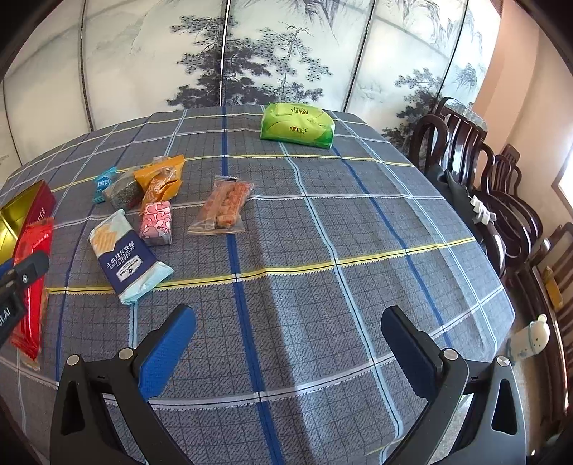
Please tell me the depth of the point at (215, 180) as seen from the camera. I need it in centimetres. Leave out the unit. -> 26.7
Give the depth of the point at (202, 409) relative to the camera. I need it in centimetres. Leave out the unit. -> 12.5
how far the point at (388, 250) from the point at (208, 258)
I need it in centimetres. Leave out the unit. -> 20.8
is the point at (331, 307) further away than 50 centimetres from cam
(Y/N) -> N
